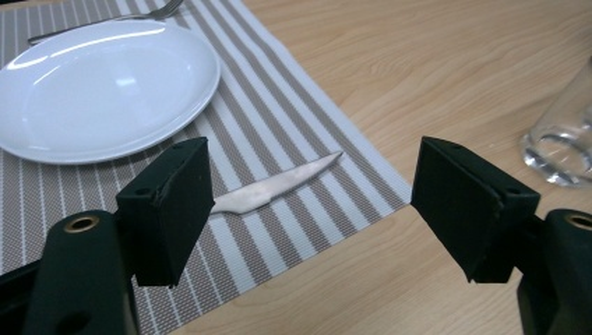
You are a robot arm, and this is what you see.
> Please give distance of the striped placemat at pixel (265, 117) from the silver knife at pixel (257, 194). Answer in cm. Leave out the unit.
8.6
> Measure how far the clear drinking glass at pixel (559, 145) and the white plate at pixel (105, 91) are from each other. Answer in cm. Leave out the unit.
40.3
